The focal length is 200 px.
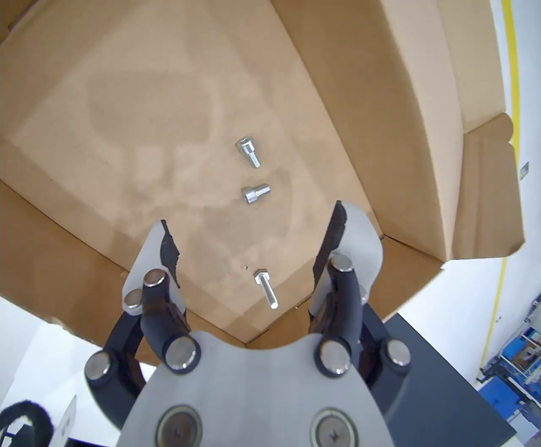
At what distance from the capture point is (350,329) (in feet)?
0.211

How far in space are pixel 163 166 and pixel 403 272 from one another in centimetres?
22.6

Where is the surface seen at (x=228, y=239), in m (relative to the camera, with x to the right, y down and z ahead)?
(-0.028, 0.019, 0.180)

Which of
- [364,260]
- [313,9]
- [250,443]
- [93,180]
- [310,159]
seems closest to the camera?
[250,443]

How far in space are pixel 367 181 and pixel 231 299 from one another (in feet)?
0.567

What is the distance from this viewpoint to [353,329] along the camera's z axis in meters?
0.064

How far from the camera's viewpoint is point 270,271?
20.5 centimetres

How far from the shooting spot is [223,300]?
0.203 metres

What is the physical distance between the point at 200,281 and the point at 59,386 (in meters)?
0.201

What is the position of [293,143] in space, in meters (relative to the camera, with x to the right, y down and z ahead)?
(0.027, -0.060, 0.161)

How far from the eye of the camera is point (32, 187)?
124 millimetres

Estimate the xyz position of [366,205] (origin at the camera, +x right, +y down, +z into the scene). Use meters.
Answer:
(0.108, -0.012, 0.202)

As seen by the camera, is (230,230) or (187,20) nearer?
(187,20)

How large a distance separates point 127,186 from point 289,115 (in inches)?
5.05

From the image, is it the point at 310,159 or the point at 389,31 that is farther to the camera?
the point at 310,159

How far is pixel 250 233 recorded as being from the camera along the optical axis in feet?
0.603

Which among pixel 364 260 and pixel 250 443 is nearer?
pixel 250 443

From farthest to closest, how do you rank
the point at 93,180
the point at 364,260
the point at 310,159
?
the point at 310,159 > the point at 93,180 > the point at 364,260

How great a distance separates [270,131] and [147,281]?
0.418 ft

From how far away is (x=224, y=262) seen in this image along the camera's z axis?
0.188m

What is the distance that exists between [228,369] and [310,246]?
0.529 ft

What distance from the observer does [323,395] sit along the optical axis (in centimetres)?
4.9

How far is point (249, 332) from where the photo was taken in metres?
0.228
